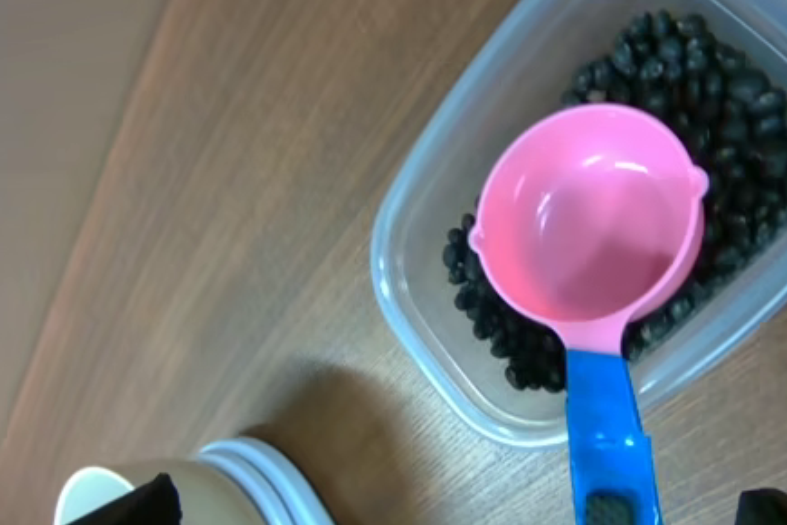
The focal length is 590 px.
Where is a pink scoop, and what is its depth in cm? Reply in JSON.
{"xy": [588, 229], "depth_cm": 21.6}
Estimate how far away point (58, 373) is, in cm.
56.7
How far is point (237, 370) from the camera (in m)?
0.407
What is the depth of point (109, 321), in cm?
50.1
